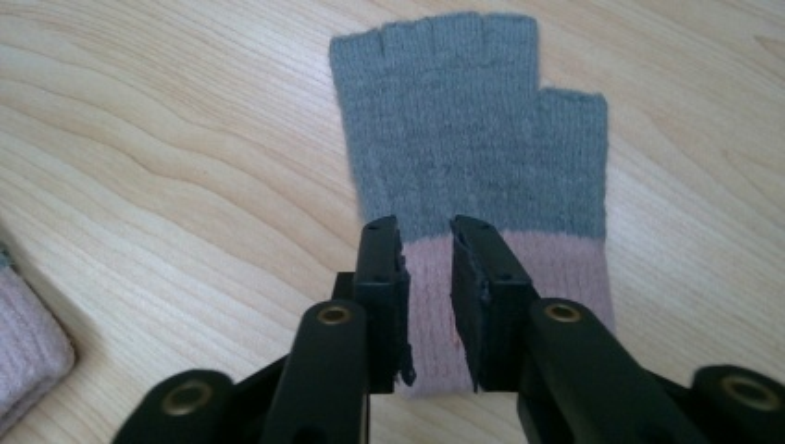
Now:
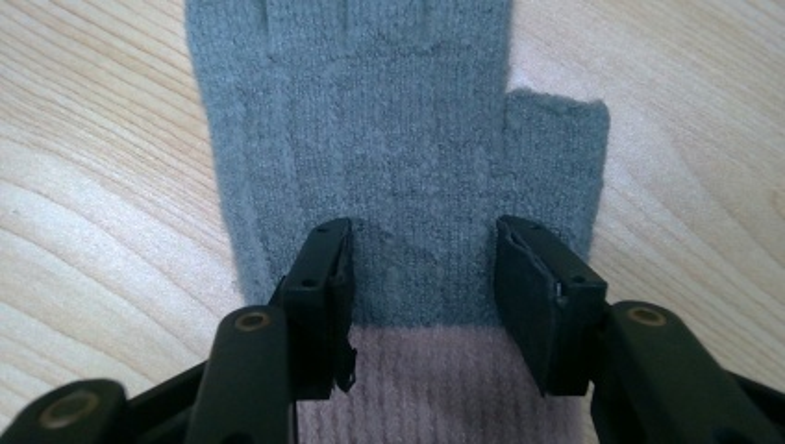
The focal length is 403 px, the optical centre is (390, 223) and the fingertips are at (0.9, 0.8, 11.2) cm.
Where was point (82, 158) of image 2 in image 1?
[252, 137]
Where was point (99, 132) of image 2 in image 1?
[265, 121]
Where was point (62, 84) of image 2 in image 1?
[242, 92]
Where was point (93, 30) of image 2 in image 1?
[265, 60]
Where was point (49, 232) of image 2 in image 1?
[226, 185]
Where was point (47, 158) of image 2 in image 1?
[228, 138]
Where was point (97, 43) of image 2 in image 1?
[267, 68]
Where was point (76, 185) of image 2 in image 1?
[248, 155]
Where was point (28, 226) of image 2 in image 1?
[213, 182]
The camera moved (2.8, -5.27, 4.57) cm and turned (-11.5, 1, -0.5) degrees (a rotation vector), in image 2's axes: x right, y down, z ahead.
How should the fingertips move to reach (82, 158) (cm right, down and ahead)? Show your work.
In image 1: (252, 137)
Lens distortion: small
With the camera's turn undone = (252, 137) rotated by (11.5, -1, 0.5) degrees = (236, 45)
Disparity in x = 236 − 82 = 154 px
Pixels from centre = 236 − 390 = -154 px
Depth = (focal length × move right − pixels from centre × move ahead) ÷ disparity = (403 × 2.8 − (-154) × 4.57) ÷ 154 = (1128.4 − (-703.78)) ÷ 154 = 1832.18 ÷ 154 = 11.9 cm
Right of the camera = (x − centre x) × depth ÷ focal length = (82 − 390) × 11.9 ÷ 403 = -9.1 cm
Down from the camera = (y − centre y) × depth ÷ focal length = (158 − 223) × 11.9 ÷ 403 = -1.9 cm
Offset = (right, down, depth) − fingertips = (-9.1, -1.9, 11.9) − (0.9, 0.8, 11.2) = (-10.0, -2.7, 0.7) cm
Would closing now pinch that exact spot? no
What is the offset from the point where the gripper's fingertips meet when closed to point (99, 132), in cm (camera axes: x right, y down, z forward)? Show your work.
In image 1: (265, 121)
Lens distortion: small
With the camera's turn undone = (265, 121) rotated by (11.5, -1, 0.5) degrees = (249, 27)
Disparity in x = 249 − 99 = 150 px
Pixels from centre = 249 − 390 = -141 px
Depth = (focal length × move right − pixels from centre × move ahead) ÷ disparity = (403 × 2.8 − (-141) × 4.57) ÷ 150 = (1128.4 − (-644.37)) ÷ 150 = 1772.77 ÷ 150 = 11.8 cm
Right of the camera = (x − centre x) × depth ÷ focal length = (99 − 390) × 11.8 ÷ 403 = -8.5 cm
Down from the camera = (y − centre y) × depth ÷ focal length = (132 − 223) × 11.8 ÷ 403 = -2.7 cm
Offset = (right, down, depth) − fingertips = (-8.5, -2.7, 11.8) − (0.9, 0.8, 11.2) = (-9.4, -3.5, 0.6) cm
Would closing now pinch that exact spot? no
